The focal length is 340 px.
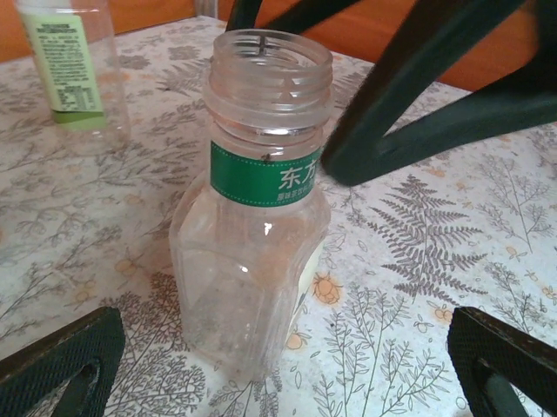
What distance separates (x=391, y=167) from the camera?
0.09 m

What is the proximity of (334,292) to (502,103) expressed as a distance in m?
0.17

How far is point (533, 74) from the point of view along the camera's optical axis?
86 mm

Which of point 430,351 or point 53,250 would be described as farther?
point 53,250

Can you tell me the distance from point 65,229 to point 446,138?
252 millimetres

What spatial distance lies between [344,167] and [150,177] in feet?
0.81

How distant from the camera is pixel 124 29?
62.1 centimetres

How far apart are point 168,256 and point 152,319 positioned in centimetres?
4.8

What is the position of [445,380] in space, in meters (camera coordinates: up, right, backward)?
(-0.099, 0.095, -0.193)

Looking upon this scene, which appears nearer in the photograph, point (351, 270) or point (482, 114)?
point (482, 114)

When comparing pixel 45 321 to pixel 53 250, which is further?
pixel 53 250

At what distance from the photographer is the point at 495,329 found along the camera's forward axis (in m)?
0.08

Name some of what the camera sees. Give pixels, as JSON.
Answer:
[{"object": "uncapped clear bottle", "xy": [257, 217]}]

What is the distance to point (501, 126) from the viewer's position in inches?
3.35

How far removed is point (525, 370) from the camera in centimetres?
6.8

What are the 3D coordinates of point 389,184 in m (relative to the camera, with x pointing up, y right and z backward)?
(0.023, 0.108, -0.333)

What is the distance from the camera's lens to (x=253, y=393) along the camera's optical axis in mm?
176

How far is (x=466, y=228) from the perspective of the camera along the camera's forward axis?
29.7 centimetres
